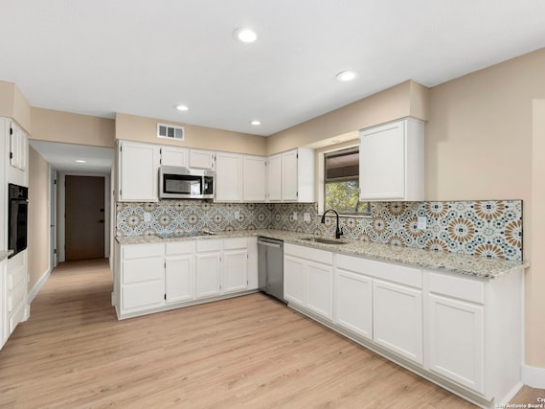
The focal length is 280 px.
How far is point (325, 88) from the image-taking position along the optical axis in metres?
2.78

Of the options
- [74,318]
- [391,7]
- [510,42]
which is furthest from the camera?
[74,318]

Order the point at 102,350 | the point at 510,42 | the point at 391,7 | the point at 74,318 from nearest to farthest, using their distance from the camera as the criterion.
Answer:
the point at 391,7
the point at 510,42
the point at 102,350
the point at 74,318

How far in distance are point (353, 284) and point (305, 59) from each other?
6.57 feet

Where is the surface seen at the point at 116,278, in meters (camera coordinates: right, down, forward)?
(-1.94, 0.92, 3.51)

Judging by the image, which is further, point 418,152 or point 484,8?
point 418,152

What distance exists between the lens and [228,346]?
8.66 feet

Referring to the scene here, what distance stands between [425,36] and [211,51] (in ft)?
4.92

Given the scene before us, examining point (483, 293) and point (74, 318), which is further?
point (74, 318)

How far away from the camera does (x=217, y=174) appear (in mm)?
4238

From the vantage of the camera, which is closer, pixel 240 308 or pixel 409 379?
pixel 409 379

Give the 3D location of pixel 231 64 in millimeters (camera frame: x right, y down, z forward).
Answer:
(-336, -1139, 2302)

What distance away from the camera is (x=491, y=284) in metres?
1.78

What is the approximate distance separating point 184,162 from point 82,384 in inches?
106

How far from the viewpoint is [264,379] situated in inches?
84.3

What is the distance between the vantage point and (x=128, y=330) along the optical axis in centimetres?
296

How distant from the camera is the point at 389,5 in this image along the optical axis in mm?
1615

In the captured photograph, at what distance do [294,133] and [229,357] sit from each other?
9.66 ft

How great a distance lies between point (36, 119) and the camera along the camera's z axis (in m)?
3.28

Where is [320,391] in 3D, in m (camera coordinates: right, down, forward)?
(0.34, 1.32, 2.01)

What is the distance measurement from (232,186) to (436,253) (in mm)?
2873

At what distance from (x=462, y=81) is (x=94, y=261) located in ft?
25.2

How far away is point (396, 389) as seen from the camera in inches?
79.7
